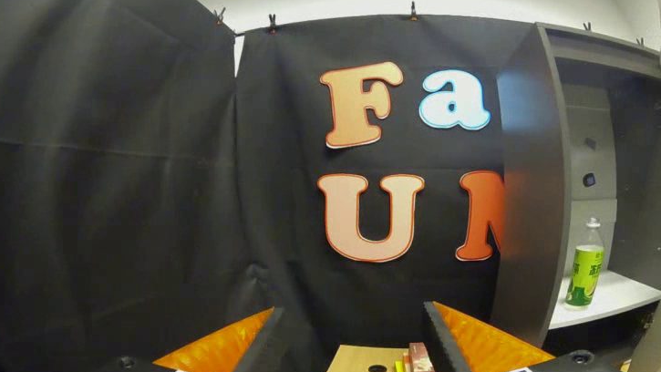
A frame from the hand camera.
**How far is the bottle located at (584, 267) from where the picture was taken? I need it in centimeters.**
Approximately 38.3 centimeters.

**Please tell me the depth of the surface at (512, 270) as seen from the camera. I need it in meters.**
Approximately 0.598 meters.

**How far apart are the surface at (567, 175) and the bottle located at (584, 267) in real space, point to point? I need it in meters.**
Approximately 0.230 meters.

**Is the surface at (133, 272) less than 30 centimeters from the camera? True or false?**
False.

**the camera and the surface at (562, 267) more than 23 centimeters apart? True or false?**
True.

